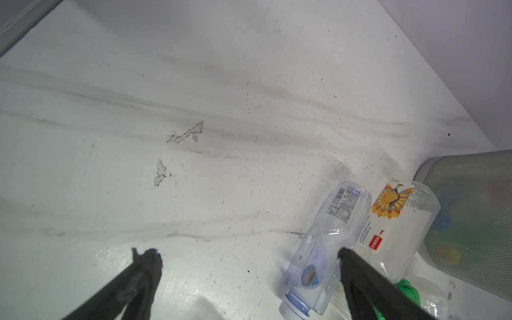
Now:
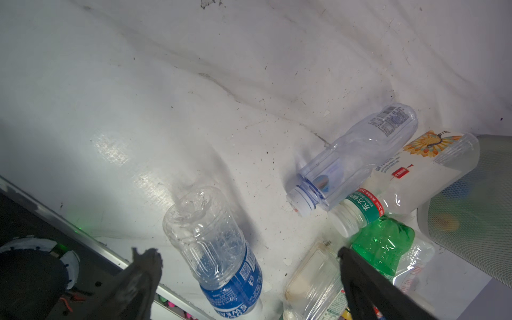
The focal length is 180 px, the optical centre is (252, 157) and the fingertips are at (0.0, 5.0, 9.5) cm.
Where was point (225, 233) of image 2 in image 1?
out of view
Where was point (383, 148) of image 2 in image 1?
[347, 234]
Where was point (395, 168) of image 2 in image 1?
[370, 237]
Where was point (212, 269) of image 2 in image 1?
out of view
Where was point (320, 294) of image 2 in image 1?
out of view
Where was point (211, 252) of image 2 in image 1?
out of view
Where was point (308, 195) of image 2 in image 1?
[296, 306]
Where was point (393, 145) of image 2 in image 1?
[355, 225]
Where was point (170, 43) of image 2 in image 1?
[136, 225]
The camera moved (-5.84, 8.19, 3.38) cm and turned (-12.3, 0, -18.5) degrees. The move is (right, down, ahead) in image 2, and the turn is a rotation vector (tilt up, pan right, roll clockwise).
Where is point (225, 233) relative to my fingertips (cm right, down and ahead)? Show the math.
In image 1: out of view, so can't triangulate
Depth ≈ 17.0 cm
Right of the camera ≈ -2.6 cm
Down from the camera ≈ 6.8 cm
Offset = (right, down, depth) - fingertips = (-2.6, 6.8, 17.0) - (0.0, 5.0, 9.5) = (-2.6, 1.8, 7.5) cm
If I closed now, would that point be between the fingertips? no
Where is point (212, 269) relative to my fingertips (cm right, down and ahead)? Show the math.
In image 1: out of view, so can't triangulate
Depth ≈ 16.5 cm
Right of the camera ≈ -3.6 cm
Down from the camera ≈ 9.7 cm
Offset = (right, down, depth) - fingertips = (-3.6, 9.7, 16.5) - (0.0, 5.0, 9.5) = (-3.6, 4.7, 7.0) cm
If I closed now, would that point be between the fingertips? no
